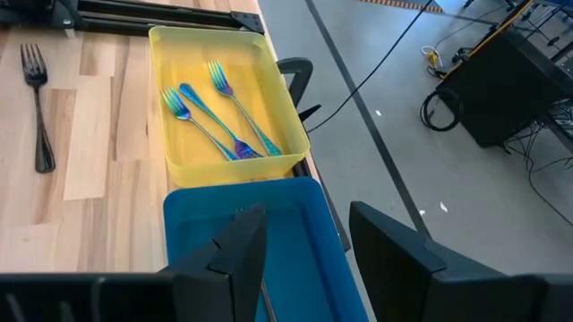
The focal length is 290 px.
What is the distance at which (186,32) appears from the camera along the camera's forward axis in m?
0.459

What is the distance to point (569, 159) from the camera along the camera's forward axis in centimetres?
225.6

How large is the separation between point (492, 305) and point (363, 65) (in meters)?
2.331

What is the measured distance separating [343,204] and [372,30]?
1781 millimetres

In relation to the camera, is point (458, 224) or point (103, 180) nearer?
point (103, 180)

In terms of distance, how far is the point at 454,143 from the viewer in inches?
78.18

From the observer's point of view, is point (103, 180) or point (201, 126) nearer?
point (103, 180)

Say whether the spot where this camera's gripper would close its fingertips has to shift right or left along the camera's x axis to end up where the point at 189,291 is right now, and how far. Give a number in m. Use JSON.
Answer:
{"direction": "left", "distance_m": 0.023}

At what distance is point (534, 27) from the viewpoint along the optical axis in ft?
9.364

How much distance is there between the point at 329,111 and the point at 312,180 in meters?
1.499

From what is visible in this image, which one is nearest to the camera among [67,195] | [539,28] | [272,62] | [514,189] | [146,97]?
[67,195]

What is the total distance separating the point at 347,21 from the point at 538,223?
2.039m

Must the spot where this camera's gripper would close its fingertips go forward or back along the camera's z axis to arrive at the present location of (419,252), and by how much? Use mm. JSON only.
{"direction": "back", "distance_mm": 42}

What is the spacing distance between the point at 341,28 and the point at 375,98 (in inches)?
31.44

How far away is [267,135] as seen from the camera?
18.39 inches

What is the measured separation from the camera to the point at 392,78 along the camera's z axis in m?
2.204

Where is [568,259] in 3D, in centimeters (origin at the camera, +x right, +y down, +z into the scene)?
(168.5, 57.6, 170.9)

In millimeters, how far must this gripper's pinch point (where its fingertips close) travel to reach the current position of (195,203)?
257

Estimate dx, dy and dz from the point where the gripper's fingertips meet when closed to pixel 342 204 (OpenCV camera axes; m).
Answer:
(0.280, 0.192, 1.357)

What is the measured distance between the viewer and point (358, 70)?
84.04 inches

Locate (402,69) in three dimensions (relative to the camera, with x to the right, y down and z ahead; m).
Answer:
(0.943, -0.751, 2.317)

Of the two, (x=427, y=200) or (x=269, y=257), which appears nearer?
(x=269, y=257)

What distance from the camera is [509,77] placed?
175.7 cm

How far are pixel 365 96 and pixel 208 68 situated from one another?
165.7cm

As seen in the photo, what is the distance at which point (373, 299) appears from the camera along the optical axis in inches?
3.38

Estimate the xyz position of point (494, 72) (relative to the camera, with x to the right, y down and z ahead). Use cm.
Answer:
(132.4, -56.8, 181.1)

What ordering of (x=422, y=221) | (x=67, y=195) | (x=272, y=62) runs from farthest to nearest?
1. (x=422, y=221)
2. (x=272, y=62)
3. (x=67, y=195)
